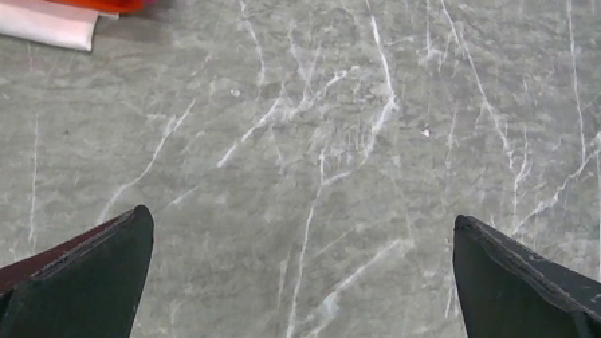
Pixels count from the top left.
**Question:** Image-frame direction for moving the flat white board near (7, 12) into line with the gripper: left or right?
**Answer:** right

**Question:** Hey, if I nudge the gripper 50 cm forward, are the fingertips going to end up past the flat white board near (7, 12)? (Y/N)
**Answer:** Y

